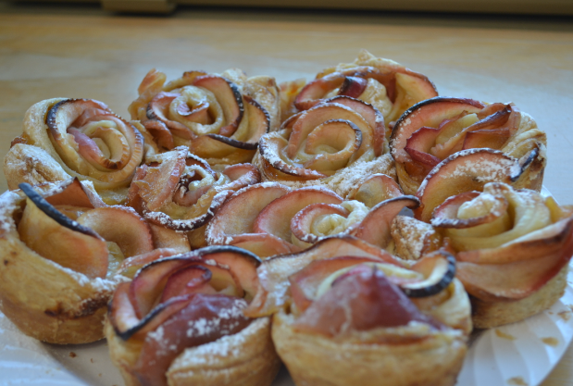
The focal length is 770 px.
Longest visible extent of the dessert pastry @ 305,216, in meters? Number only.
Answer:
0.08
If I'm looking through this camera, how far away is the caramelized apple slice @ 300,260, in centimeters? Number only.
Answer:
27
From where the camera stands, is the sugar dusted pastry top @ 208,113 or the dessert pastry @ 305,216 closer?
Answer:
dessert pastry
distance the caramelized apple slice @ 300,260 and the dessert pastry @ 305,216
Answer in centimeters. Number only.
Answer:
3
